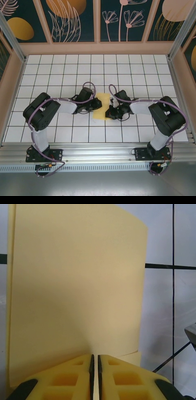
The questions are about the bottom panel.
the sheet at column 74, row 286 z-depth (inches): 3.4
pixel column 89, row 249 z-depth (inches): 3.7
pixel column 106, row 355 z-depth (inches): 3.4
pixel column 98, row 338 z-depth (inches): 4.0
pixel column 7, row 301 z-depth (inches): 2.6
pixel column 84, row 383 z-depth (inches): 2.4
